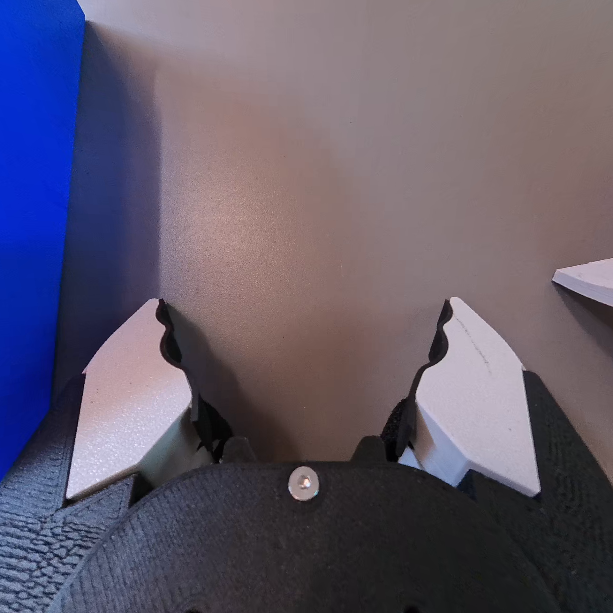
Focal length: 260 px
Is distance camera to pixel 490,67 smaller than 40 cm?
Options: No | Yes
Yes
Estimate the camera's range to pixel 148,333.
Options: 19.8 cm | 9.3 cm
9.3 cm
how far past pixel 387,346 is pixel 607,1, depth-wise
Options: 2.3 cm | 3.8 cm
3.8 cm
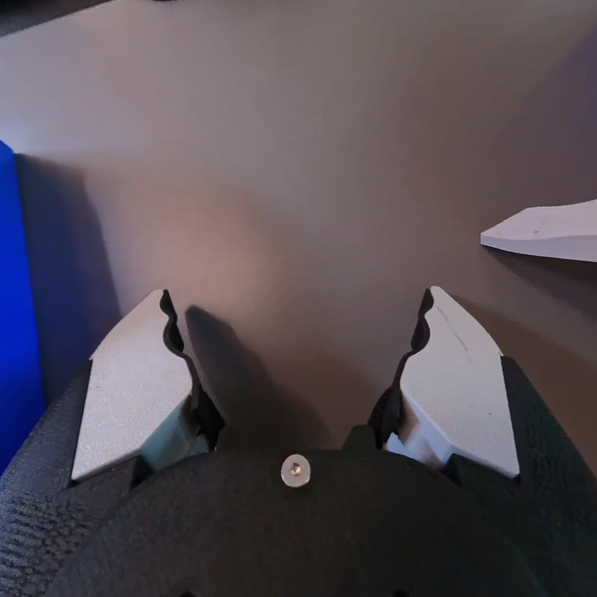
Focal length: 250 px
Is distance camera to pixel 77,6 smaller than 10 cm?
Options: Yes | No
No
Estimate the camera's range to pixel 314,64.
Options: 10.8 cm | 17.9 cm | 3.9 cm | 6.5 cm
17.9 cm
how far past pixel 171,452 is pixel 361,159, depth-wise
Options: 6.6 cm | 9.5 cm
9.5 cm
